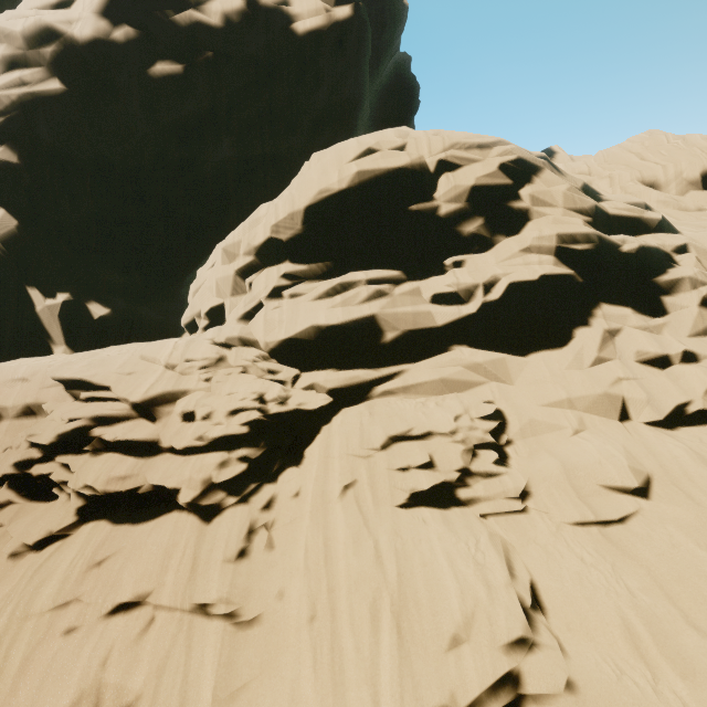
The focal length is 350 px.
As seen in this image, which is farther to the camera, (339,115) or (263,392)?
(339,115)

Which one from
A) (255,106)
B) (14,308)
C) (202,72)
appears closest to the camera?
(14,308)

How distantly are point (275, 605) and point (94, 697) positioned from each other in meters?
3.26

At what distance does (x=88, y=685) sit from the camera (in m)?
6.29

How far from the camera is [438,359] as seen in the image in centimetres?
1320

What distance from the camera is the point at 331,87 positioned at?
93.0 ft

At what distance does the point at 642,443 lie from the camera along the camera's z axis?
35.7ft

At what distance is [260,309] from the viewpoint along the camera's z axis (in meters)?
14.9

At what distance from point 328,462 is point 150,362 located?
726cm

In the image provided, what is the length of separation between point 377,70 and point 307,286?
3483 cm

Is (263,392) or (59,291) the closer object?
(263,392)

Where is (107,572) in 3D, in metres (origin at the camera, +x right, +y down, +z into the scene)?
(-5.41, 4.83, 7.78)

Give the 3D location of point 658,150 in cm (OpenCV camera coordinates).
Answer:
(2213, -1469, 2561)

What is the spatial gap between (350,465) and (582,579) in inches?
235

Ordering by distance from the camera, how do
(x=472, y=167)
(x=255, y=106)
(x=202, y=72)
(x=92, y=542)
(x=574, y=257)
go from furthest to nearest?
(x=255, y=106) > (x=202, y=72) > (x=472, y=167) > (x=574, y=257) > (x=92, y=542)

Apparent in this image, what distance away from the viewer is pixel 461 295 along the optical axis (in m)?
13.5

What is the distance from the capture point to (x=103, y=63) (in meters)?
22.2

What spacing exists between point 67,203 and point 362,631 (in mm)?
28820

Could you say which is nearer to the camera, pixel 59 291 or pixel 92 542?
pixel 92 542

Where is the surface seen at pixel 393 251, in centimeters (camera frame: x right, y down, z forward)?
(171, -433, 1498)

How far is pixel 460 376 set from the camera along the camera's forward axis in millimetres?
12781

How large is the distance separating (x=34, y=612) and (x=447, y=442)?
1014cm

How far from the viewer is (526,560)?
8297 millimetres
